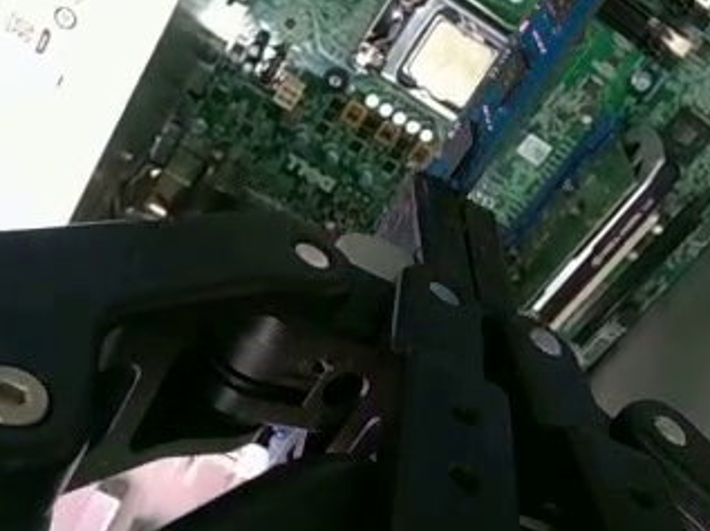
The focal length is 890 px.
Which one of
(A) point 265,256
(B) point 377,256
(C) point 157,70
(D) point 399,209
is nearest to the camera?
(A) point 265,256

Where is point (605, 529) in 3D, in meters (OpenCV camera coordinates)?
(0.025, 0.026, 0.087)

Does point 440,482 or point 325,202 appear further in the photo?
point 325,202

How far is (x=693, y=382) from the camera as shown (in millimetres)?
371

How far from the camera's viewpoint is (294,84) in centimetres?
41.2

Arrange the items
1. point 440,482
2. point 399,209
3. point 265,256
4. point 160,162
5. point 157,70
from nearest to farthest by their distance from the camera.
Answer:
1. point 440,482
2. point 265,256
3. point 399,209
4. point 157,70
5. point 160,162

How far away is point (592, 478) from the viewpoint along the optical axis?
94 millimetres

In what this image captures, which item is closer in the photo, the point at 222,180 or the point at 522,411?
the point at 522,411

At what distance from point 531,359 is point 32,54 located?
203 millimetres

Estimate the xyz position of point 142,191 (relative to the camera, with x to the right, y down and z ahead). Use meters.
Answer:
(-0.095, -0.033, 0.402)

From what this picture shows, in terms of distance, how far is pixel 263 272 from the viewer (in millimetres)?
108

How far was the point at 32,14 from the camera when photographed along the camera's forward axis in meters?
0.262

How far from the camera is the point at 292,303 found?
11.2 centimetres

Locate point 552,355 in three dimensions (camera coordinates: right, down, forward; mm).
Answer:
(29, 13, 128)

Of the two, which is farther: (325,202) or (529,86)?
(325,202)

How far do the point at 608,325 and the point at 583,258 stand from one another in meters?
0.106

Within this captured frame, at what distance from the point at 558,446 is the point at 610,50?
0.321 metres

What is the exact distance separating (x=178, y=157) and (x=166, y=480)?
226mm

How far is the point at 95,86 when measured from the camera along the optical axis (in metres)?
0.272

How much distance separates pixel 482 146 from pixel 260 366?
0.261 feet

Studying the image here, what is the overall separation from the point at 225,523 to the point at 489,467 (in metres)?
0.027

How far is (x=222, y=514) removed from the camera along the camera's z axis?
7.9 centimetres

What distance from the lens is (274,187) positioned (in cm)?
44.0
